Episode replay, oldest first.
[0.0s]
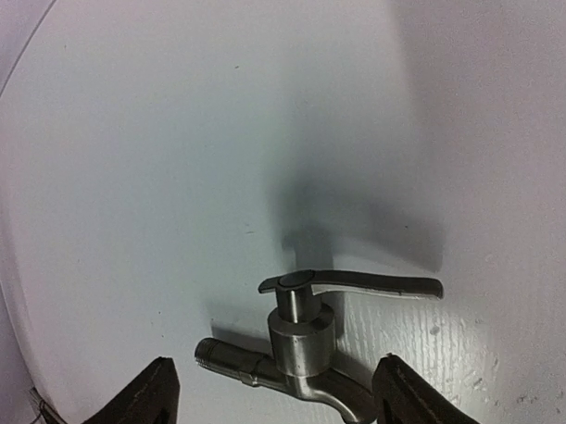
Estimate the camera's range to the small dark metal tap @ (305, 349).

The depth is 13.1 cm.

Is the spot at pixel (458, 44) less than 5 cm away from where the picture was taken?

no

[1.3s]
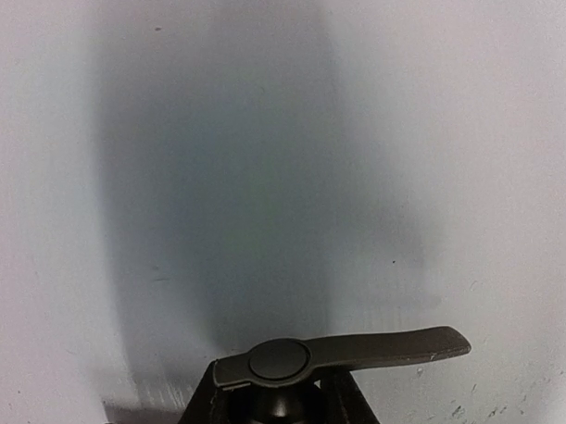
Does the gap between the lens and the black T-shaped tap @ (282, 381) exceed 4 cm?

yes

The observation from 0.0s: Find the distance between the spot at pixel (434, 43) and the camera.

About 10.9 cm.

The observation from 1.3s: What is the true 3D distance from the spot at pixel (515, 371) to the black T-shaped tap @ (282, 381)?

Looks like 12.6 cm.

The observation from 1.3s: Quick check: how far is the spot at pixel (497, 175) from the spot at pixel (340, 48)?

7.6 cm or so.

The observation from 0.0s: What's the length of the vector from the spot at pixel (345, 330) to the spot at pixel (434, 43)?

About 13.6 cm.

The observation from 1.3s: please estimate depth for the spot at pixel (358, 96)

Approximately 10.0 cm.

